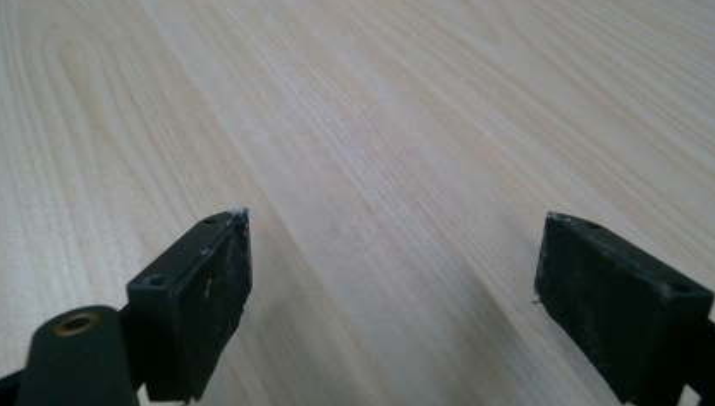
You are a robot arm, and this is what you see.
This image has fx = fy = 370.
**Question:** How far does the spot at (52, 241) lie from the point of view of this shot?
**Answer:** 11.7 centimeters

**Question:** The spot at (616, 241) is how far from the camera?
**Answer:** 7.7 centimeters

**Question:** Find the distance between the spot at (171, 116) and the camera.
**Answer:** 14.3 centimeters

**Question:** Tell me the distance from the viewpoint to the spot at (633, 153).
**Answer:** 14.8 centimeters

